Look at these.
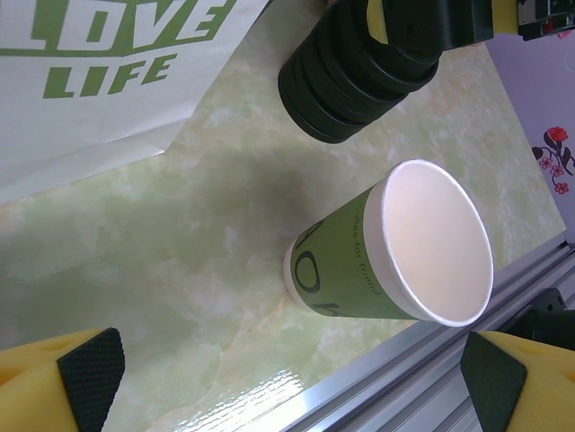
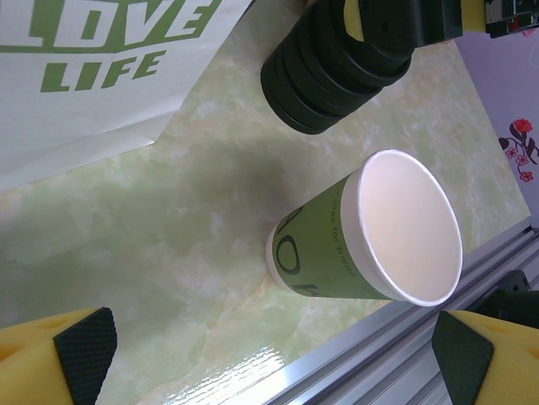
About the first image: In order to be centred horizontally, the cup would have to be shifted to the left.
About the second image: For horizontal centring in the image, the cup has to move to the left.
